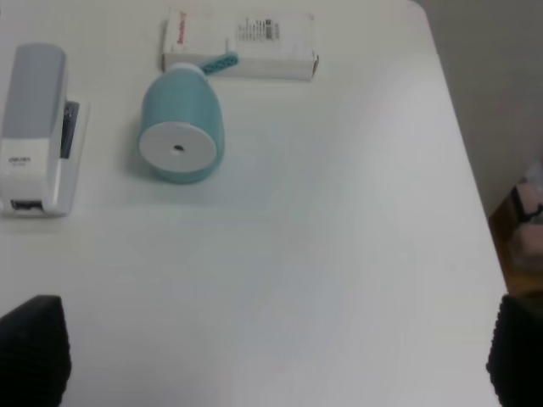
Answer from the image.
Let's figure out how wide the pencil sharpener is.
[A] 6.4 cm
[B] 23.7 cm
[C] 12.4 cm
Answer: A
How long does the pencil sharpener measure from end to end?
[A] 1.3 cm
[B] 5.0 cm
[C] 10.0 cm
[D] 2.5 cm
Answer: C
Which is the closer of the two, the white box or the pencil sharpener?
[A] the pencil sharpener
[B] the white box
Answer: A
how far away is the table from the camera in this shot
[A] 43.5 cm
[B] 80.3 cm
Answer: A
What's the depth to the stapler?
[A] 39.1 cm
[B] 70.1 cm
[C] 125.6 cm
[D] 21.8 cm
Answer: A
